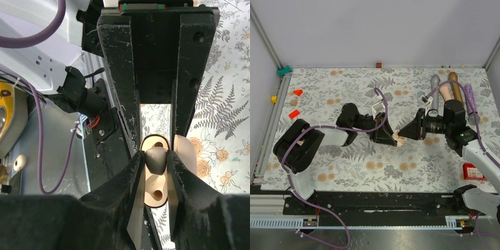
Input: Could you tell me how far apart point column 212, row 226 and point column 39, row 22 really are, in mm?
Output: 303
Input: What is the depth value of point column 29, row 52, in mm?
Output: 433
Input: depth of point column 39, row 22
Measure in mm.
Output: 281
